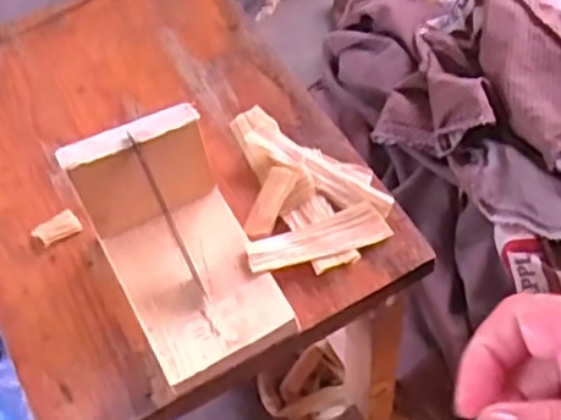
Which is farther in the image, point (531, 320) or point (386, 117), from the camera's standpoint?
point (386, 117)

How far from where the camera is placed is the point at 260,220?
1.500ft

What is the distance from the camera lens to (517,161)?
0.72 m

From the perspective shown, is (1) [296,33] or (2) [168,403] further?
(1) [296,33]

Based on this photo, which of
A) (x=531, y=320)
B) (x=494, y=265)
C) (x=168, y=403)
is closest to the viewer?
(x=531, y=320)

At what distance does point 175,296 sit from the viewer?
0.42 m

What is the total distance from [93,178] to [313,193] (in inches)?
5.13

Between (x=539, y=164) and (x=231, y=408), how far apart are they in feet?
1.33

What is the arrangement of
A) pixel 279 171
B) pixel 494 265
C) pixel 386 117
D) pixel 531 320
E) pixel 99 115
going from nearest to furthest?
pixel 531 320 < pixel 279 171 < pixel 99 115 < pixel 494 265 < pixel 386 117

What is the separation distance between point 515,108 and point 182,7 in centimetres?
33.8

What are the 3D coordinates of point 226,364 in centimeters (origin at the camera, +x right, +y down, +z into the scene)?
(-2.9, 8.3, 41.0)

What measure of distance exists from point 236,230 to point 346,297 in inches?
2.97

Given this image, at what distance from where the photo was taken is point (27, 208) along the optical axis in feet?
1.60

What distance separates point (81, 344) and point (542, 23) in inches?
21.77

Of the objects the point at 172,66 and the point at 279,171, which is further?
the point at 172,66

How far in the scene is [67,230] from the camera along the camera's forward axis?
1.554 feet

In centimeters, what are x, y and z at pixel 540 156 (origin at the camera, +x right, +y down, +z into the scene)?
(24.9, -5.1, 72.2)

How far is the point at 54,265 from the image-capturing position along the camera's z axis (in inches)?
18.04

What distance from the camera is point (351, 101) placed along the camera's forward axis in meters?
0.84

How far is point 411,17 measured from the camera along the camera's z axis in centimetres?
89.6

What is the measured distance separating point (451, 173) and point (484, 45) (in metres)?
0.13

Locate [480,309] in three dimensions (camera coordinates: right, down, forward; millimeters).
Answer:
(184, 92, 695)

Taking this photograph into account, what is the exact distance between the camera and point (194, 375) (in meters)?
0.40
